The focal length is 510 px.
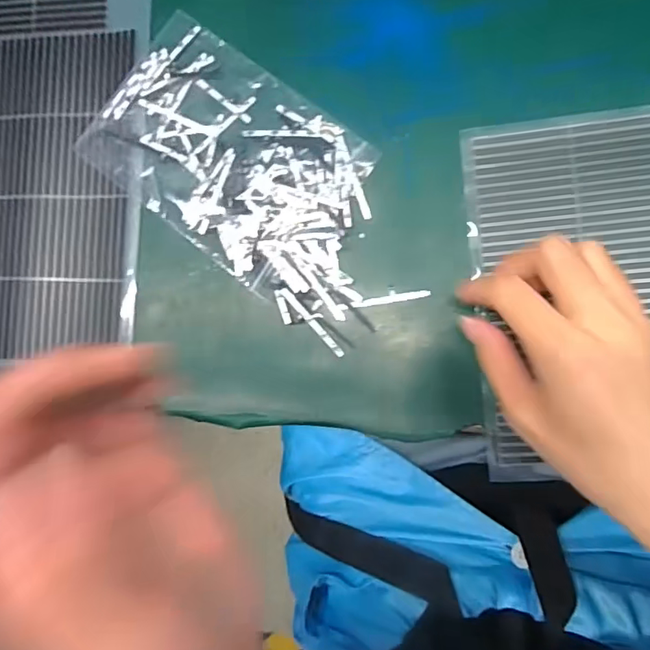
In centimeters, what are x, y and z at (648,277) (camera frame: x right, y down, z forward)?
(20.5, -3.0, 31.4)

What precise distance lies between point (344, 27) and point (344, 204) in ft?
0.416

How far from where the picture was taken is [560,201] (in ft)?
1.060

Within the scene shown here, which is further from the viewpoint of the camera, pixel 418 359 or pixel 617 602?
pixel 617 602

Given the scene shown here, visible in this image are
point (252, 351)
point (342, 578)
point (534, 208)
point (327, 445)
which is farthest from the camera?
point (327, 445)

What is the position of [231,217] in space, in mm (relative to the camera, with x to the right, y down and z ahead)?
(-64, -75, 358)

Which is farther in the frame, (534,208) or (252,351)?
(252,351)

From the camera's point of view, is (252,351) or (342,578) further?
(342,578)

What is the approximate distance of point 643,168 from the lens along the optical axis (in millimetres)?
313

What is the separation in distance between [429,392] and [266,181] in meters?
0.181

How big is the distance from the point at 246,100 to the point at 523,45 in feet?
0.641

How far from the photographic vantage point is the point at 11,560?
0.515ft

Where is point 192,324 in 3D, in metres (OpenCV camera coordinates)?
(-0.095, -0.001, 0.373)

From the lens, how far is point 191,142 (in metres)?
0.375

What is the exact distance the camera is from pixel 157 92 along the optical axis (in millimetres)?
381

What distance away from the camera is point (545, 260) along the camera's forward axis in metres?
0.253

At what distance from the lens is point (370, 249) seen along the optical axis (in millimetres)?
347

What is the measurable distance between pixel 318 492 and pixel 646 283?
0.362m

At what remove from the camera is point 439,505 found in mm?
453

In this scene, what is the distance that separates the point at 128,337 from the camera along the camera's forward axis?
0.379m

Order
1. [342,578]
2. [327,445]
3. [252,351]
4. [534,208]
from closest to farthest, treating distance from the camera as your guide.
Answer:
1. [534,208]
2. [252,351]
3. [342,578]
4. [327,445]

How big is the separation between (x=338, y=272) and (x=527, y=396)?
150 mm

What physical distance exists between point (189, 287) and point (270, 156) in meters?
0.109
